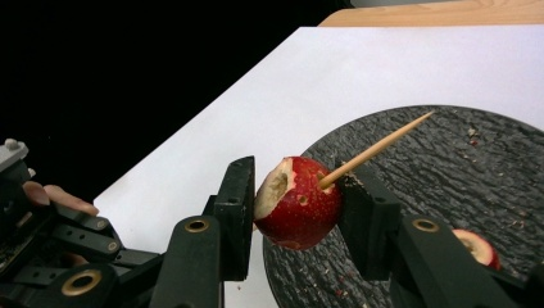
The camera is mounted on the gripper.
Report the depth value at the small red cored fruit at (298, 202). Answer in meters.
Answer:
Approx. 0.086 meters
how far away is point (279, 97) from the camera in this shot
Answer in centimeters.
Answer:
Approx. 41.6 centimeters
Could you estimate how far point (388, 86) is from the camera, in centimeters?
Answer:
Approx. 31.5 centimeters
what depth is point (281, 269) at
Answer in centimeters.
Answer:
Approx. 20.6 centimeters
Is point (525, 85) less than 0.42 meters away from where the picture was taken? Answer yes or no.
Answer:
Yes
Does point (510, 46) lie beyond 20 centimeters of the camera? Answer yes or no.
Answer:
Yes
